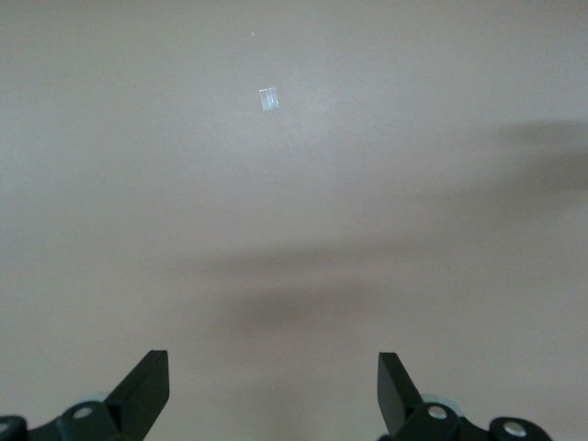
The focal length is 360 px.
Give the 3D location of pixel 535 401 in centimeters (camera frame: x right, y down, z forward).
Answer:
(41.2, 30.7, 61.0)

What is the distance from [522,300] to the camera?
0.58 metres

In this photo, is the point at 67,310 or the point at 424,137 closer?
the point at 424,137

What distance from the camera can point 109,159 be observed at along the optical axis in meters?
0.54

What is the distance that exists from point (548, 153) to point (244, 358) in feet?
1.90

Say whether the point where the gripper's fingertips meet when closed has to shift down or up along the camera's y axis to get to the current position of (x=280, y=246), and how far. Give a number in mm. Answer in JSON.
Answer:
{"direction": "up", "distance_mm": 27}

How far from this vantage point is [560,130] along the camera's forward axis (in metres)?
0.53

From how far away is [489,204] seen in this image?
1.800 feet

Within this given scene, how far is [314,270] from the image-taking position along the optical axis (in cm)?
56.9

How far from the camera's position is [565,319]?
58.3cm

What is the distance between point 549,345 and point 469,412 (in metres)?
0.17

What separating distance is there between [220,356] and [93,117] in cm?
42.8

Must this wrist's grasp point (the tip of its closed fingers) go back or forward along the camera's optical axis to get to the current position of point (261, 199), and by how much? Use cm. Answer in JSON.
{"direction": "forward", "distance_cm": 38.4}

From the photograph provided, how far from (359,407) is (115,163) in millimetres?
568

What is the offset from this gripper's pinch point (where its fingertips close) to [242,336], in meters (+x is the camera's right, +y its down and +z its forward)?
(-0.081, 0.124, 0.426)

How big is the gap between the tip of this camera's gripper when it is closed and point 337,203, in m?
0.40

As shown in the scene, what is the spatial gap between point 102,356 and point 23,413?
0.18 meters

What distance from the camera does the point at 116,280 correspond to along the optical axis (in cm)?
57.4

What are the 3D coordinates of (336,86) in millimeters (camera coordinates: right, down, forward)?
(58, -201, 518)

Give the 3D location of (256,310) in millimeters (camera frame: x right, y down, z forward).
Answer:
(-66, 141, 582)

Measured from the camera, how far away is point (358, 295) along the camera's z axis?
0.58 m

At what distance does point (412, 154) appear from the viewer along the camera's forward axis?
535 millimetres

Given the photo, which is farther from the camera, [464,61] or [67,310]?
[67,310]

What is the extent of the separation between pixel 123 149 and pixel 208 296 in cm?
26.2

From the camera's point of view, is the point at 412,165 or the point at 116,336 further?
the point at 116,336
